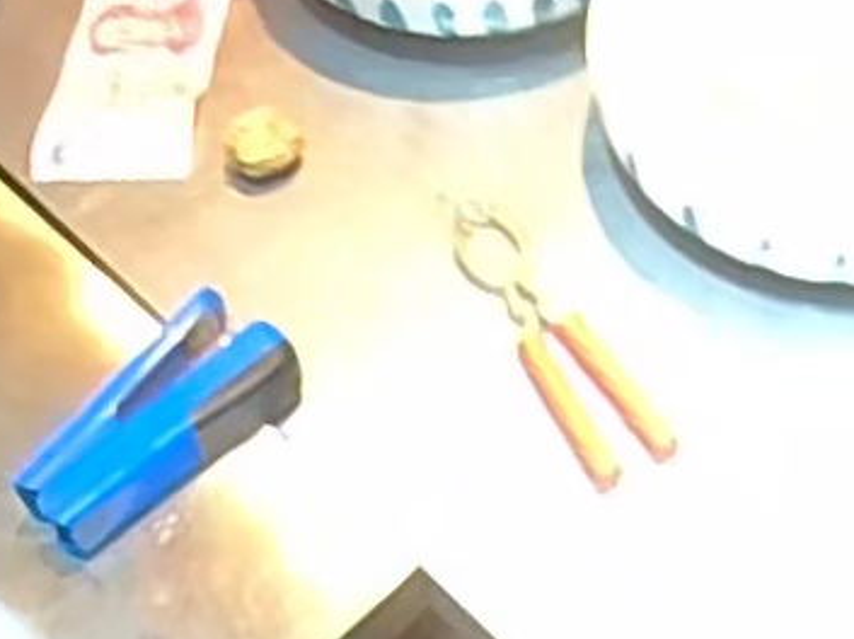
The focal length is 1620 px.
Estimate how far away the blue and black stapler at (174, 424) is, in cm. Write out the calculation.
Edge pixels: (59, 545), (279, 330)
Real size ≈ 13.0 cm
Size in pixels = √((279 − 59)² + (545 − 330)²) = 308 px
Depth = focal length × real size / size in pixels = 1620 × 13.0 / 308 = 68.4 cm
